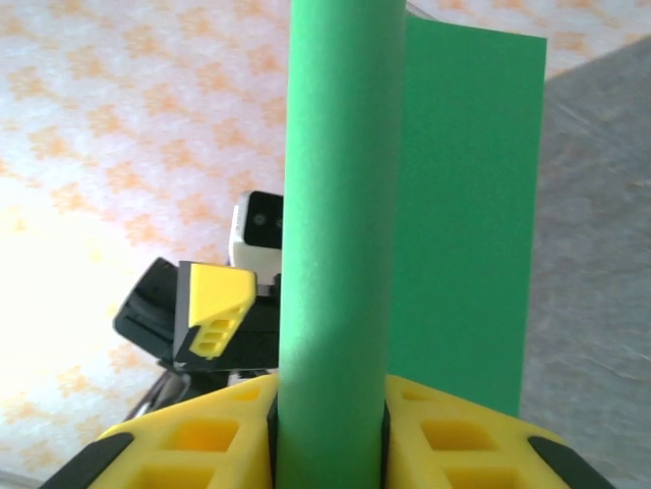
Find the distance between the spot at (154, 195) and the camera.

roughly 26.4 inches

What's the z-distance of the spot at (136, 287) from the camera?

roughly 12.2 inches

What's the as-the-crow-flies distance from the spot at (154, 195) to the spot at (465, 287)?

roughly 25.3 inches

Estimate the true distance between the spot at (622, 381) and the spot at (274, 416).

roughly 16.4 inches

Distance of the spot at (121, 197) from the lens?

roughly 26.0 inches

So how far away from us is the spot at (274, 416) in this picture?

roughly 2.8 inches

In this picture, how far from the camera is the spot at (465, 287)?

roughly 5.3 inches

